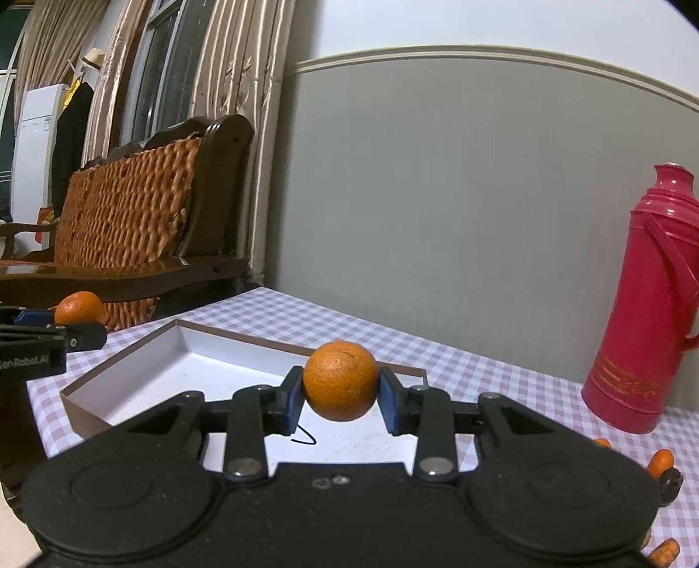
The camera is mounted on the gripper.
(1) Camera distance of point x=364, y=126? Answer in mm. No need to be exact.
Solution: About 597 mm
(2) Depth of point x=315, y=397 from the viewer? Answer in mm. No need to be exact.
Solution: About 124 mm
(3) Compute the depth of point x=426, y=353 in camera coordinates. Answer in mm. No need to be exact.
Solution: About 507 mm
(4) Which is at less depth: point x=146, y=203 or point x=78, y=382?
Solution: Point x=78, y=382
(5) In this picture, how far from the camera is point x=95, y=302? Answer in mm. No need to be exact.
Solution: About 186 mm
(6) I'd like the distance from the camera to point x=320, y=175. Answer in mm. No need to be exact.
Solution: About 673 mm
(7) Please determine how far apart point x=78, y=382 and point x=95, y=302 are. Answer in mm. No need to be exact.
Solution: About 116 mm
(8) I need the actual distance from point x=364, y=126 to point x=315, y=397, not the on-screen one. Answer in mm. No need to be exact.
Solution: About 611 mm
